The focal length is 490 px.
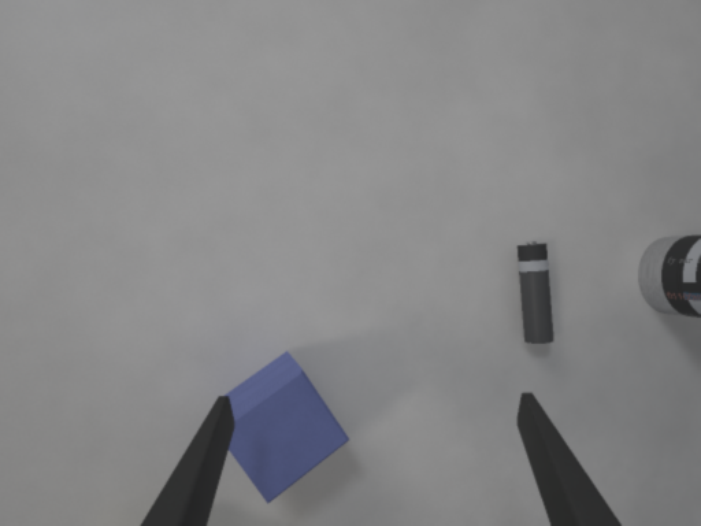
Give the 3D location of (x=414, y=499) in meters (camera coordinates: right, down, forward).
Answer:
(0.031, 0.116, 0.239)

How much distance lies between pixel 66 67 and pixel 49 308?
0.322ft

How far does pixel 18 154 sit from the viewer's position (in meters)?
0.19

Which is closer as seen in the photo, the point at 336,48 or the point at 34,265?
the point at 34,265

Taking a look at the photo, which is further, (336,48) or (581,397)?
(581,397)

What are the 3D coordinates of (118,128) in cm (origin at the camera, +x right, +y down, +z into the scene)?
(-9.7, -5.6, 20.4)

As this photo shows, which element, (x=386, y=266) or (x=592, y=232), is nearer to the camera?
(x=386, y=266)

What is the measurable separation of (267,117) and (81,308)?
0.372 feet

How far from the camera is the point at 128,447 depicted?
0.670 ft

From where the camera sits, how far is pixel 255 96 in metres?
0.22

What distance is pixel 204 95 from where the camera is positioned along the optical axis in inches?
8.39

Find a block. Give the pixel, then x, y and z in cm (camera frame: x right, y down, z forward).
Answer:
[281, 426], at (-2.6, 6.1, 18.1)

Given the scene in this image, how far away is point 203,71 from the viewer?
0.699 ft

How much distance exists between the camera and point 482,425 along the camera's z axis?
24.9cm

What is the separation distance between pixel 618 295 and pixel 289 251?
18.5 cm

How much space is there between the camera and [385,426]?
235 millimetres

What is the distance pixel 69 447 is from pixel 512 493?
0.692ft

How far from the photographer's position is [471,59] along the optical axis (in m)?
0.25

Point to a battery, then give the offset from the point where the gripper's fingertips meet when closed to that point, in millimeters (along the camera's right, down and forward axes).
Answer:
(536,293), offset (85, -29, 95)
